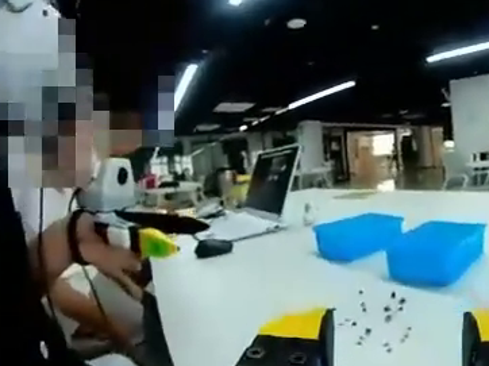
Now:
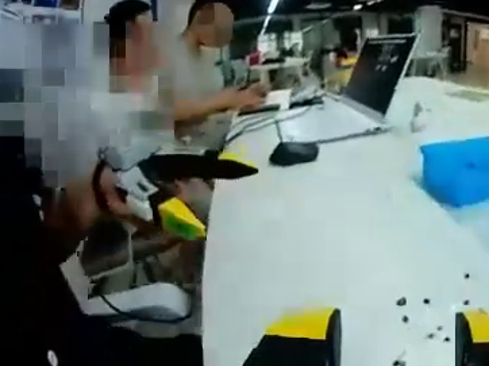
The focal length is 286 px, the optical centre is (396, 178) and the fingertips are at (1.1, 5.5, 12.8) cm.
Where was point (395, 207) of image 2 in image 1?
[301, 271]
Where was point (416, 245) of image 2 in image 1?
[321, 285]
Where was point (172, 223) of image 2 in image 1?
[150, 244]
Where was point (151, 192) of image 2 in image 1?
[130, 225]
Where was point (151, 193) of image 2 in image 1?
[130, 226]
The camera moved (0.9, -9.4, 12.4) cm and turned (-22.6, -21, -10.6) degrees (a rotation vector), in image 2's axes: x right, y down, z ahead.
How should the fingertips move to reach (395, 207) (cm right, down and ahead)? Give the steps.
Same point in image 1: (301, 271)
Lens distortion: too large to triangulate
Depth ~ 39.6 cm
Right of the camera = (x - centre x) * depth / focal length = (395 - 396) * 39.6 / 286 = -0.1 cm
Down from the camera = (y - centre y) * depth / focal length = (207 - 178) * 39.6 / 286 = 4.0 cm
Offset = (right, down, depth) - fingertips = (-0.1, 4.0, 39.6) - (1.1, 5.5, 12.8) = (-1.2, -1.5, 26.8) cm
Between the fingers? no
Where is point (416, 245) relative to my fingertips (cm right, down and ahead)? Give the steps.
Same point in image 1: (321, 285)
Lens distortion: too large to triangulate
Depth ~ 32.2 cm
Right of the camera ~ 2.3 cm
Down from the camera ~ 7.7 cm
Offset = (right, down, depth) - fingertips = (2.3, 7.7, 32.2) - (1.1, 5.5, 12.8) = (1.2, 2.2, 19.4) cm
Between the fingers? no
